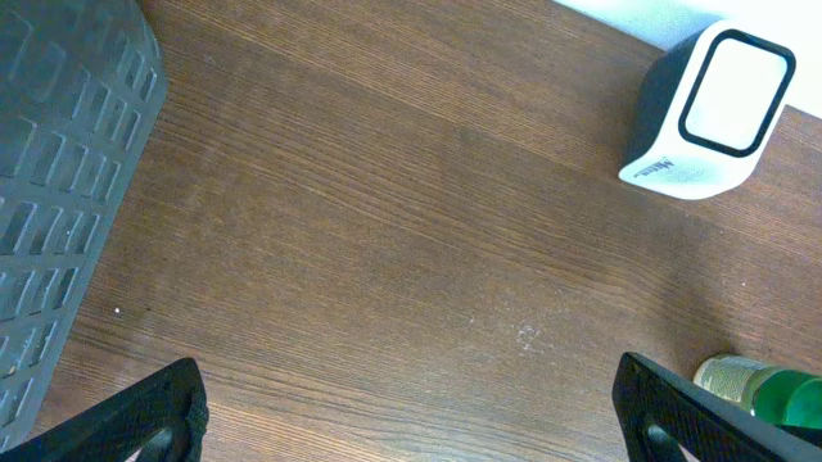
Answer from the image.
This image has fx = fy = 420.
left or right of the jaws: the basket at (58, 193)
left
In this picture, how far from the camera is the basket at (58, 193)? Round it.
9 inches
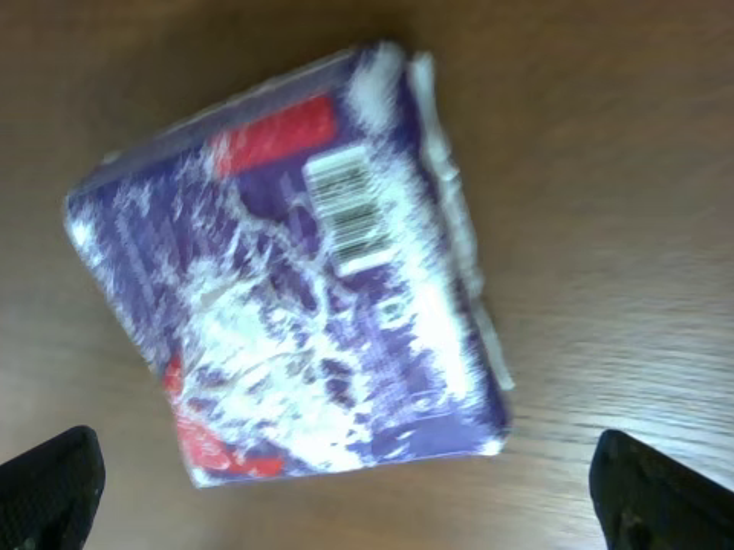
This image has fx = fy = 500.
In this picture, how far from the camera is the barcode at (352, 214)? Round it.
5 inches
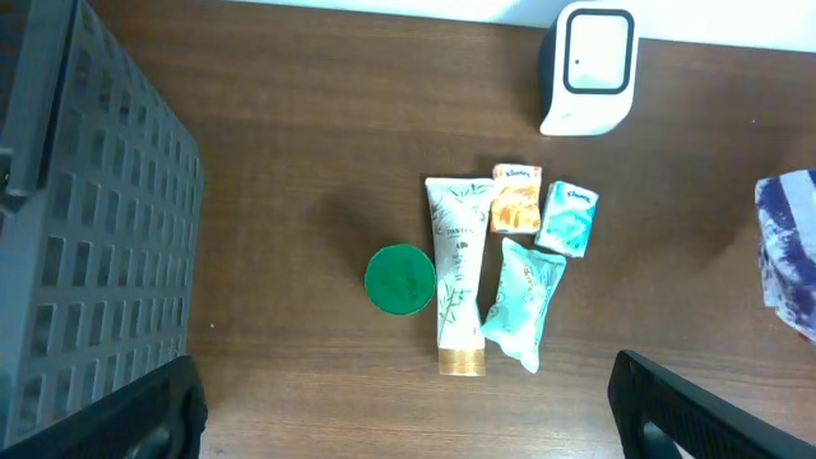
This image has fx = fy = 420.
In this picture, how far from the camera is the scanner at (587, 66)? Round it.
17 inches
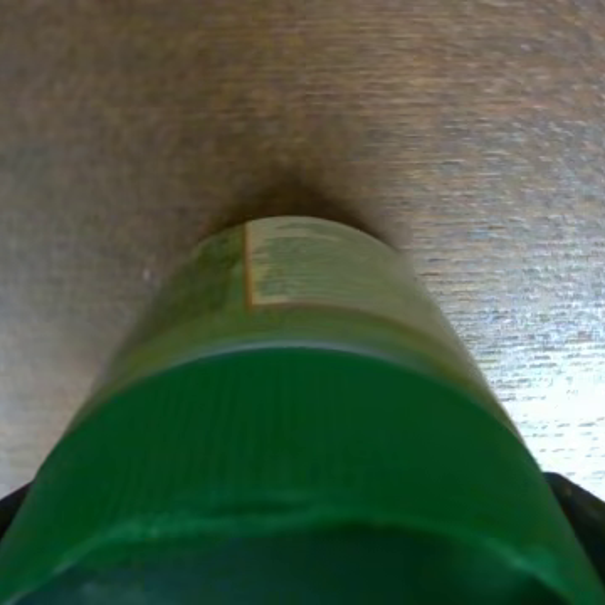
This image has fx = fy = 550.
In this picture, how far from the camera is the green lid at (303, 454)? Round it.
2 inches
